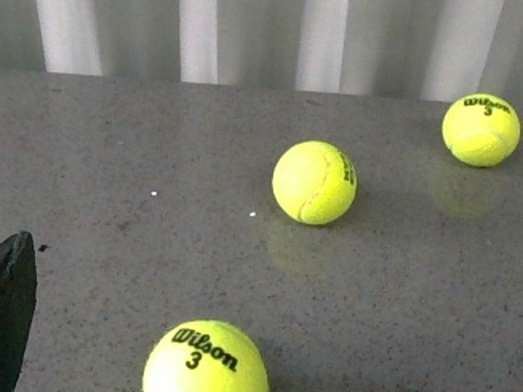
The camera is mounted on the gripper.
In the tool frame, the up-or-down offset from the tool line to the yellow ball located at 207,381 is 20.2 centimeters down.
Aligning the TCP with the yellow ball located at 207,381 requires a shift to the left.
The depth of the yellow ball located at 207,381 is 32.0 centimeters.
